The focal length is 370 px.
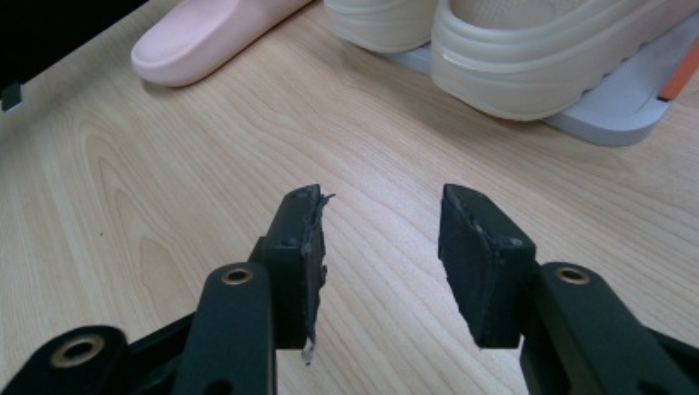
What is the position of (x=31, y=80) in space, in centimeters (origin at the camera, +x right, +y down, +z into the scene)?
(-35.8, -13.2, 41.7)

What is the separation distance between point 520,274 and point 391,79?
0.711 ft

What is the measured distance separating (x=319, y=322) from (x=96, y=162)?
0.805 ft

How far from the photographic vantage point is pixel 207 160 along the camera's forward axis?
0.271m

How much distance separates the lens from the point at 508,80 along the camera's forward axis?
178 mm

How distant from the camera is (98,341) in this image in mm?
57

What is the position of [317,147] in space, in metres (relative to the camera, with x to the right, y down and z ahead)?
(-0.021, -0.034, 0.250)

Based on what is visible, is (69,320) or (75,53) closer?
(69,320)

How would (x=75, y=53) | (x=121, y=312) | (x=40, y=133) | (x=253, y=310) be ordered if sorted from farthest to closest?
(x=75, y=53), (x=40, y=133), (x=121, y=312), (x=253, y=310)

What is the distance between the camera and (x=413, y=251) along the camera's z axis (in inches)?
7.62

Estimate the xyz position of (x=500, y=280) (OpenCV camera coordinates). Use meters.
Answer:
(0.030, 0.016, 0.073)

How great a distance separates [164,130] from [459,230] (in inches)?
11.28

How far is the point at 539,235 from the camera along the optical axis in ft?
0.592

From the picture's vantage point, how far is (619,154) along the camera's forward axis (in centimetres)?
19.1

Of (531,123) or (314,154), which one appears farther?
(314,154)

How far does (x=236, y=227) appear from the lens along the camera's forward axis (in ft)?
0.763

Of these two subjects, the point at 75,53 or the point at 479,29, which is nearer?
the point at 479,29

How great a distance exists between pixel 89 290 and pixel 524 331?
263 mm

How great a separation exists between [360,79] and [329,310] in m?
0.169

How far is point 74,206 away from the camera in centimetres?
28.5

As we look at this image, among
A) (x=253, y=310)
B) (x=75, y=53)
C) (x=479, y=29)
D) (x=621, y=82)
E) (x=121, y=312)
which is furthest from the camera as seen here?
(x=75, y=53)

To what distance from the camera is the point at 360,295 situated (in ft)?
0.620

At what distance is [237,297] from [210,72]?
31.0 cm
